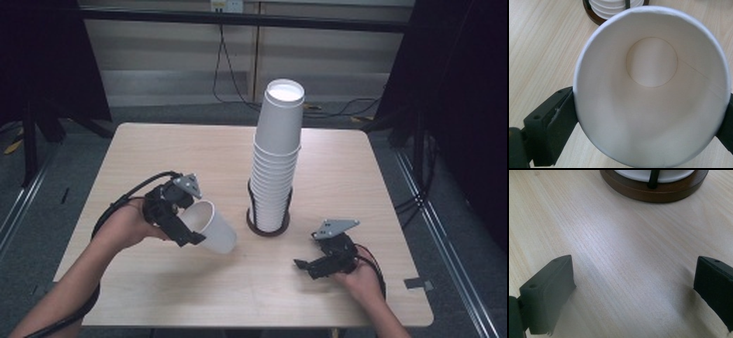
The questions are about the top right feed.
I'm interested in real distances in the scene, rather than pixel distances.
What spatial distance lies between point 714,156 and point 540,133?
8.95 inches

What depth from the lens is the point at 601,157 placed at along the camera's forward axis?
0.20 metres

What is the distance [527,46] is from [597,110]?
20.9 cm

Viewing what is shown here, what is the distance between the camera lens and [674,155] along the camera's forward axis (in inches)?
3.27

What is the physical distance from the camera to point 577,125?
0.702 feet

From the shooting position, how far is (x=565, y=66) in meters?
0.23

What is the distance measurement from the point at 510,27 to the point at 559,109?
253 millimetres

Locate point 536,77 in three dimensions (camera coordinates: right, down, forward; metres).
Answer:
(-0.125, -0.010, 0.229)

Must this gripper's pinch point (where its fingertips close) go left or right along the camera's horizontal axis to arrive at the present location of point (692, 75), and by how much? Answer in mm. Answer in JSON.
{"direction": "right", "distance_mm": 35}

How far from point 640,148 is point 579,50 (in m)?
0.19

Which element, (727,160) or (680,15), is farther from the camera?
(727,160)

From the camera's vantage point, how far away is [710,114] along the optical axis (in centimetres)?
8.1

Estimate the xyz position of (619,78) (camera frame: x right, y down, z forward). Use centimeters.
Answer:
(-0.1, -0.4, 12.4)

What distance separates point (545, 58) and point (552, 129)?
0.655 ft

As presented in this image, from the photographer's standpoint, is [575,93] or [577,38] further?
[577,38]

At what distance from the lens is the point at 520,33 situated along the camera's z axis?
0.801ft

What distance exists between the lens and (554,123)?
6.6 centimetres

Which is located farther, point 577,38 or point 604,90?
point 577,38

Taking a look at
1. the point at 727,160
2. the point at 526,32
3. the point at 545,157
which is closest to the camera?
the point at 545,157

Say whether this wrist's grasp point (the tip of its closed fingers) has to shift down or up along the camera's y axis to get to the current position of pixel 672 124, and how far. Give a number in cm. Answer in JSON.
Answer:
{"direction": "down", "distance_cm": 1.9}

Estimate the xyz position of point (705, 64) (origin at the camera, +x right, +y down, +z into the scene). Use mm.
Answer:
(47, -11, 83)

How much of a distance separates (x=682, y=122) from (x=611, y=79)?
57 millimetres

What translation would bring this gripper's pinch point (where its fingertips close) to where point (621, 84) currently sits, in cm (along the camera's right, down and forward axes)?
(-1.3, -0.7, 1.2)

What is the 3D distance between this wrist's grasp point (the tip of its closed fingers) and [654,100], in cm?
2.0

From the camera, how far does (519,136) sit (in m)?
0.06

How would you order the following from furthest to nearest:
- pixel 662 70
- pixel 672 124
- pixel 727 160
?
pixel 727 160 → pixel 662 70 → pixel 672 124

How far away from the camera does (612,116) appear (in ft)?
0.33
